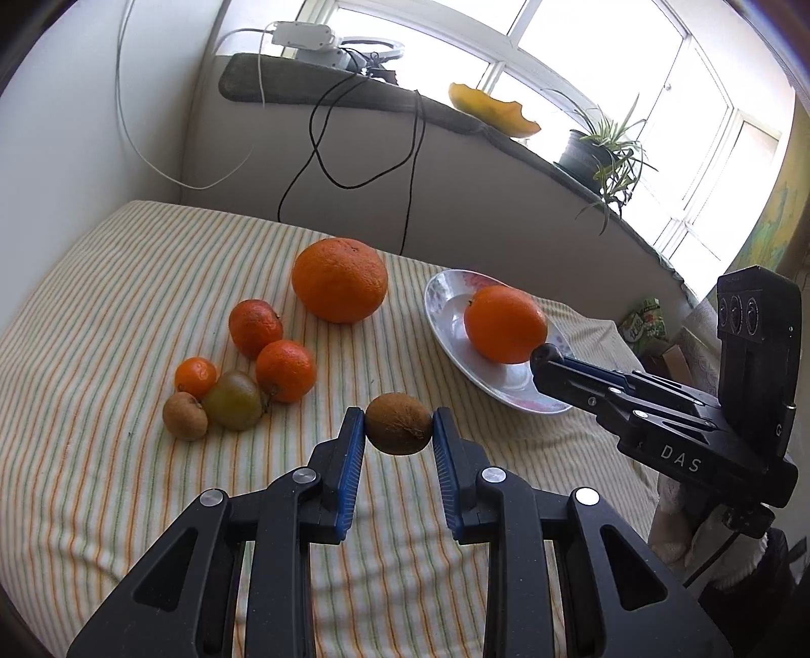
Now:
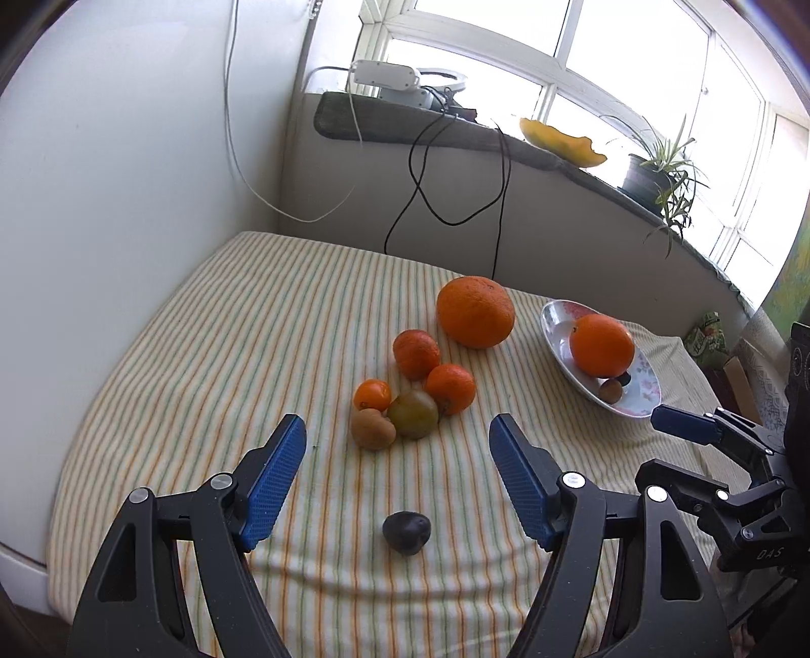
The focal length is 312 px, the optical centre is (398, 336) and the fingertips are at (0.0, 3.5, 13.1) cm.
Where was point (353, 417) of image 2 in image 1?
[167, 401]
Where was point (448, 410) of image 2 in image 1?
[278, 397]
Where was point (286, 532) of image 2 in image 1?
[99, 525]
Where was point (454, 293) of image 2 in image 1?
[308, 257]
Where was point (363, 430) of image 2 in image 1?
[169, 417]
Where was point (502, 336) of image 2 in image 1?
[369, 308]
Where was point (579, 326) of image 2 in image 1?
[476, 299]
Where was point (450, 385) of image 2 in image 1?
[277, 366]
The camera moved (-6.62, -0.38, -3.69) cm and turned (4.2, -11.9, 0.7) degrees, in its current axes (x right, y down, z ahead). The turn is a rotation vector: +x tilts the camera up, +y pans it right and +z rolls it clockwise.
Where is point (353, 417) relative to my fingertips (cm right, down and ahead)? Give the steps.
Match in image 1: (167, 401)
Lens distortion: too large to triangulate
Depth: about 18.4 cm
Right of the camera: about -2.8 cm
Down from the camera: about 4.9 cm
From the fingertips = (right, down, depth) - fingertips = (-2.8, 4.9, 18.4) - (0.0, 3.5, 13.1) = (-2.8, 1.4, 5.3) cm
Between the fingers? no
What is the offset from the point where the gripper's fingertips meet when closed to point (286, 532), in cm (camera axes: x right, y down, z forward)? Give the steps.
Match in image 1: (99, 525)
Lens distortion: too large to triangulate
Depth: about 13.1 cm
Right of the camera: about -5.8 cm
Down from the camera: about 10.2 cm
From the fingertips = (right, down, depth) - fingertips = (-5.8, 10.2, 13.1) - (0.0, 3.5, 13.1) = (-5.8, 6.7, 0.0) cm
Between the fingers? no
